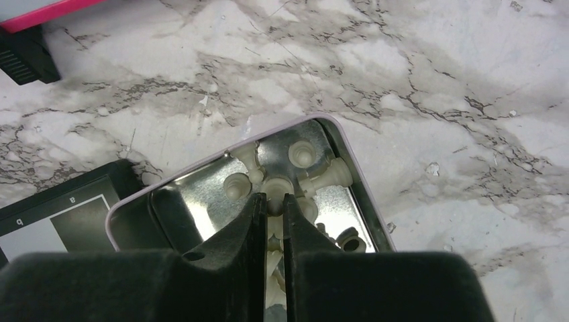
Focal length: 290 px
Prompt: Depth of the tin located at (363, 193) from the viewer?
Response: 6.6 inches

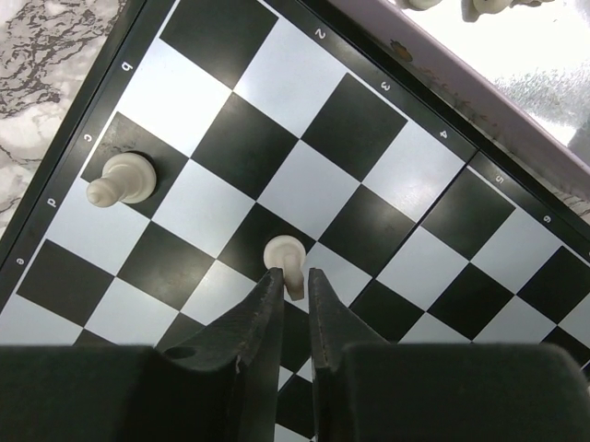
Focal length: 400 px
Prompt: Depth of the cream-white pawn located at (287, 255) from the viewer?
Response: 6.8 inches

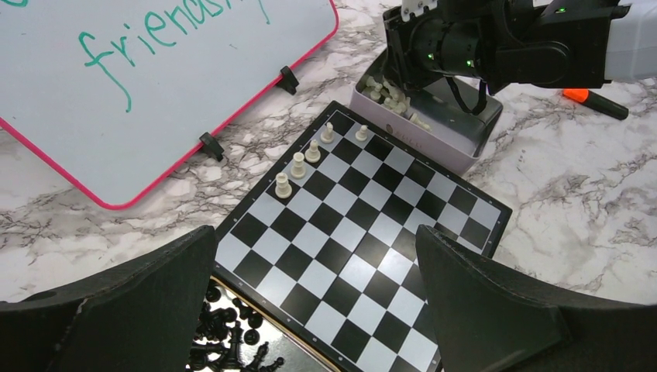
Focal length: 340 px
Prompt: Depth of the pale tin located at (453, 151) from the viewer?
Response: 16.8 inches

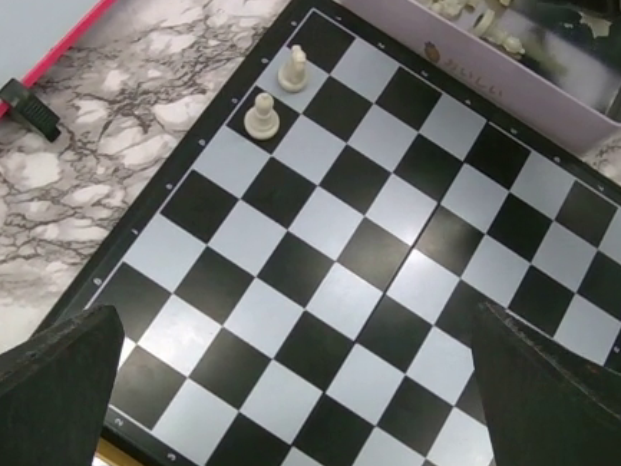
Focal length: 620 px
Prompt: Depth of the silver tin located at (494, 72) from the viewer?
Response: 14.4 inches

